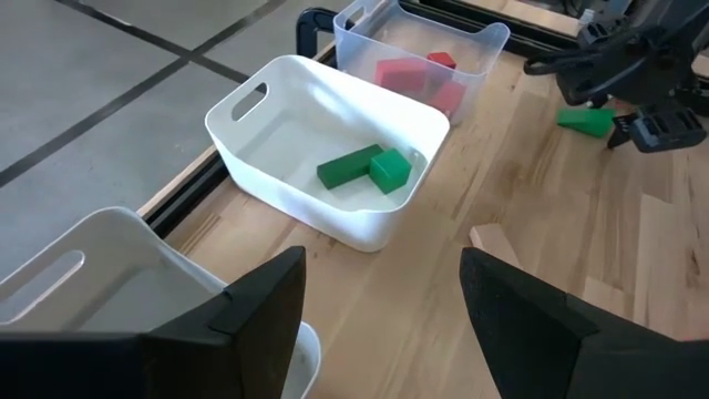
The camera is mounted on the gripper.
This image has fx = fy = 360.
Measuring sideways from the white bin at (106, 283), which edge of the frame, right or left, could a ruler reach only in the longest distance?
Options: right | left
right
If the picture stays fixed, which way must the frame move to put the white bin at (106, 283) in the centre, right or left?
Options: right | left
left
